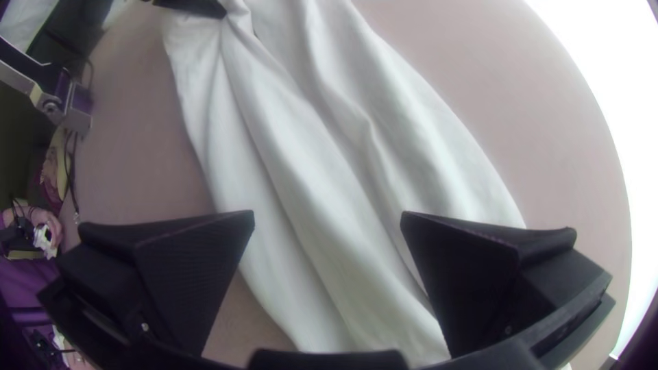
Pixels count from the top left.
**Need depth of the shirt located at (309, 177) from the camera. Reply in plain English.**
The shirt located at (309, 177) appears at a camera distance of 14.4 cm.

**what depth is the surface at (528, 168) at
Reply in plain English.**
Measured from the camera, the surface at (528, 168) is 14.2 cm away.

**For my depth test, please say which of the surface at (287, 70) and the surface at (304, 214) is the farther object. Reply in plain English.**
Of the surface at (287, 70) and the surface at (304, 214), the more distant from the viewpoint is the surface at (287, 70).

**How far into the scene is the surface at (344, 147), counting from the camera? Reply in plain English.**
The surface at (344, 147) appears at a camera distance of 15.1 cm.

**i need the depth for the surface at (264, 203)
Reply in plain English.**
The camera's distance to the surface at (264, 203) comes out to 15.3 cm.

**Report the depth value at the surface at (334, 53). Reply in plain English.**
In this image, the depth of the surface at (334, 53) is roughly 16.2 cm.

